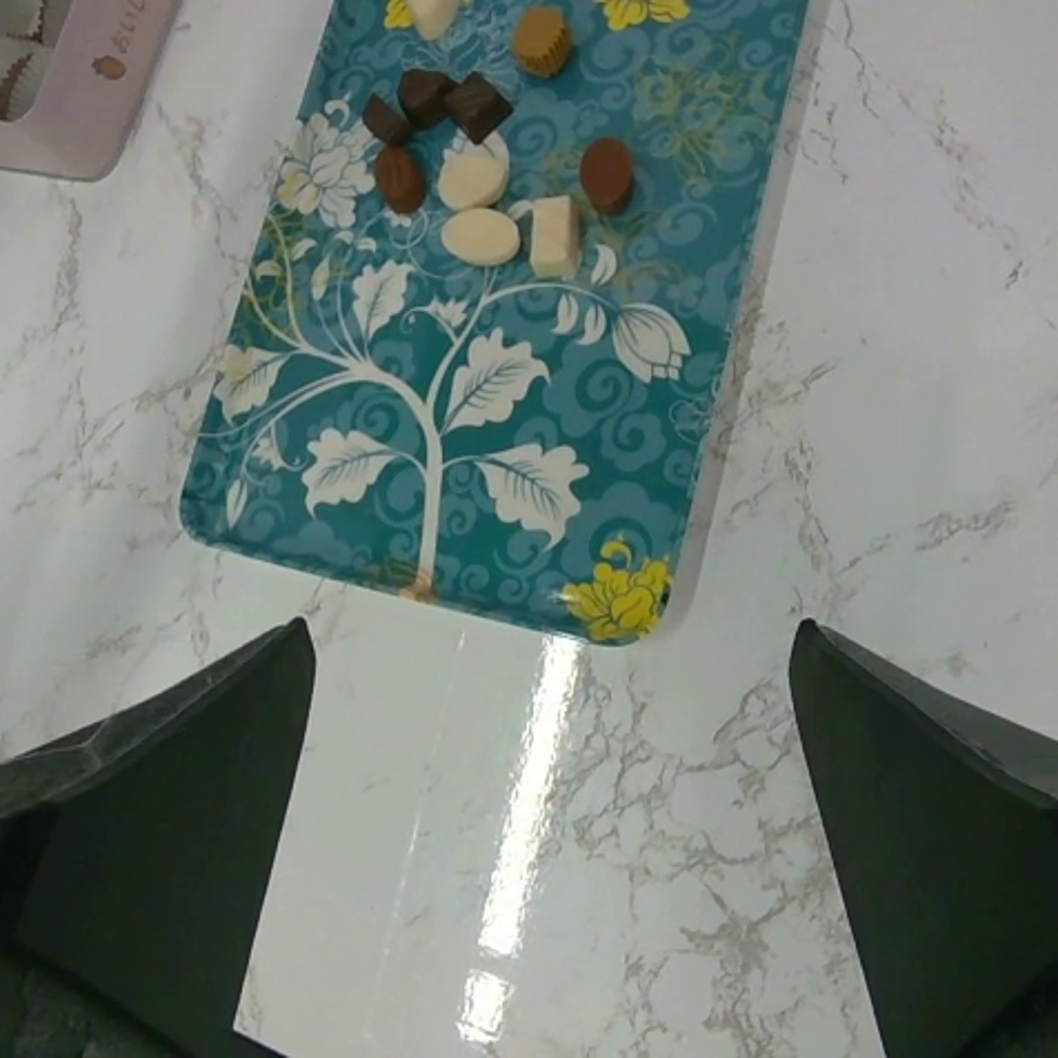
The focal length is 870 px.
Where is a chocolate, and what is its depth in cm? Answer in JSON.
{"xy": [476, 103], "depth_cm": 43.7}
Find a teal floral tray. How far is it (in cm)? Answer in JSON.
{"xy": [436, 430], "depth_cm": 42.5}
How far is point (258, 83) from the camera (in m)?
0.517
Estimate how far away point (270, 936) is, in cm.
40.7
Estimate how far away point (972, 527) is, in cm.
34.2
